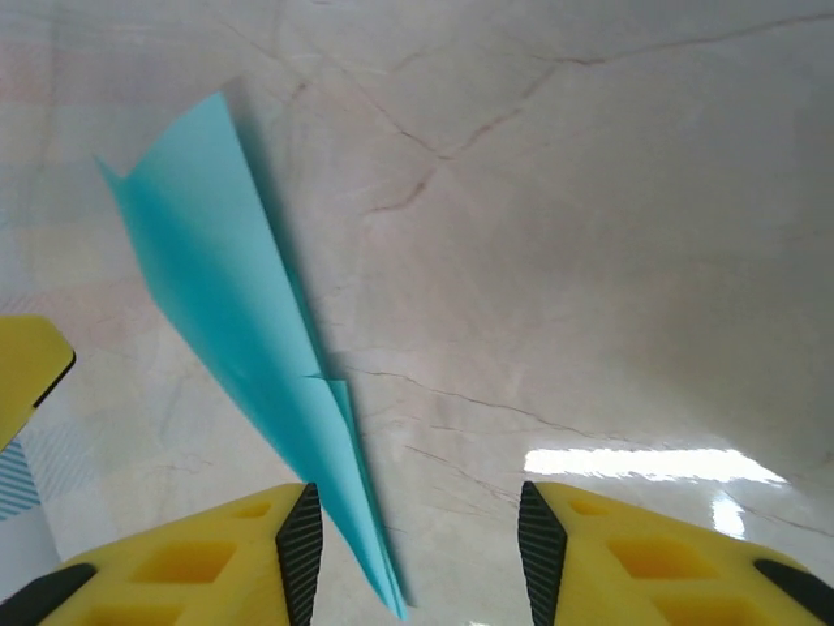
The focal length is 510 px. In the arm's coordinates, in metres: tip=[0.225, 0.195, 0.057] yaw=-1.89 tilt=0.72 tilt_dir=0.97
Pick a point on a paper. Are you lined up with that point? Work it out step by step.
Paper: pixel (189, 202)
Going straight down, the gripper lands at: (543, 412)
Offset right in the image ≈ -0.145 m
Offset up in the image ≈ 0.049 m
Image right, in the arm's axes = (cos(yaw), sin(yaw)) = (cos(-1.89), sin(-1.89)) = (-0.314, -0.949)
Image up, in the arm's axes = (-sin(yaw), cos(yaw)) = (0.949, -0.314)
Move = offset right × image right + offset up × image up = -0.145 × (-0.314, -0.949) + 0.049 × (0.949, -0.314) = (0.092, 0.122) m
Target = tip + move = (0.225, 0.195) + (0.092, 0.122) = (0.317, 0.317) m
Length of the move = √(0.092² + 0.122²) = 0.153 m
Lined up (within 0.02 m)? 0.153 ≥ 0.02, so no
